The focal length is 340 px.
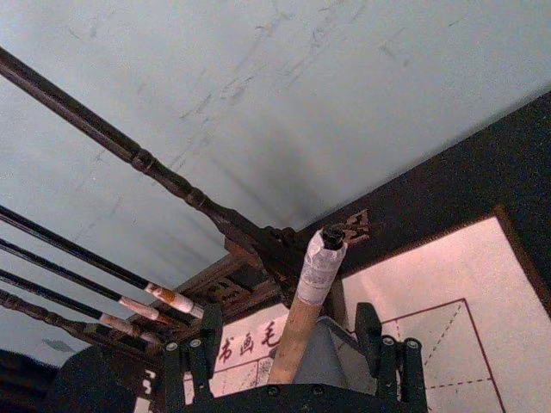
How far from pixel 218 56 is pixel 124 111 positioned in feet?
0.353

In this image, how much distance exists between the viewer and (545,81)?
0.267 metres

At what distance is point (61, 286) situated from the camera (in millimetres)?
574

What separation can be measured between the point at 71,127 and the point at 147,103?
9.0 cm

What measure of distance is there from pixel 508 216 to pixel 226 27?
9.65 inches

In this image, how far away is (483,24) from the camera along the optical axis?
24.2cm

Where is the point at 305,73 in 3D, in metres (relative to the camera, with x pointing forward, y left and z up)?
(0.276, -0.026, 0.109)

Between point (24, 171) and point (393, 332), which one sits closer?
point (393, 332)

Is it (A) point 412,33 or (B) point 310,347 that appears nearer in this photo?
(B) point 310,347

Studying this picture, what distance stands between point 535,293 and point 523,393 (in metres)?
0.056

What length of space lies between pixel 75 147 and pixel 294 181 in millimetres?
230

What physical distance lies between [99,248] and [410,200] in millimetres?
413

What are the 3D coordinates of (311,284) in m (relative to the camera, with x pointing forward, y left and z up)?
(0.141, -0.016, -0.032)

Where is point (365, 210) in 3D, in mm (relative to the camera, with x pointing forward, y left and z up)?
(338, -92, -4)

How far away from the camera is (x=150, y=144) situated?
0.338 meters

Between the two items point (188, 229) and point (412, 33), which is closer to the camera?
point (412, 33)

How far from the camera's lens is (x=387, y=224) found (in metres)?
0.311

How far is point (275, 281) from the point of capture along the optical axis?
0.244 m

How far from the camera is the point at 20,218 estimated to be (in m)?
0.232

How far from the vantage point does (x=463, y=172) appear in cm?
28.2

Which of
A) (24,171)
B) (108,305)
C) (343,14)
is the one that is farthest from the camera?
(108,305)

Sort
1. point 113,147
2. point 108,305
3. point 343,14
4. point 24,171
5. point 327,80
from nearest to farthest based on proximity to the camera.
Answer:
point 113,147 → point 343,14 → point 327,80 → point 24,171 → point 108,305

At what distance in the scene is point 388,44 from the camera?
0.256 meters
